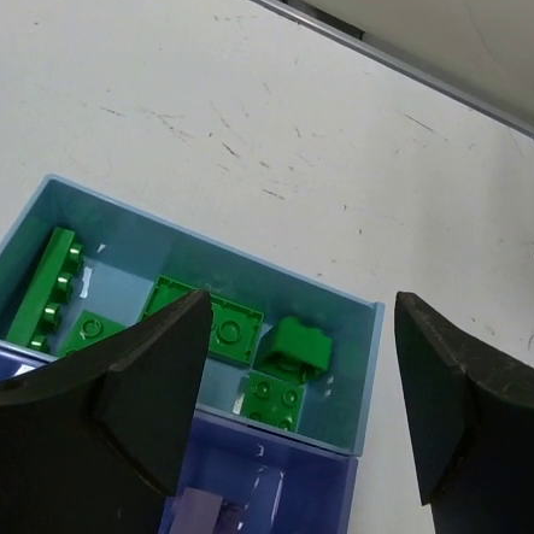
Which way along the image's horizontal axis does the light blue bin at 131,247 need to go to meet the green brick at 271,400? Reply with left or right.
Right.
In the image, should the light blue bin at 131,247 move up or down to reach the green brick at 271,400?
Down.
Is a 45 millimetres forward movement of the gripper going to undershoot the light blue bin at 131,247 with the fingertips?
Yes.
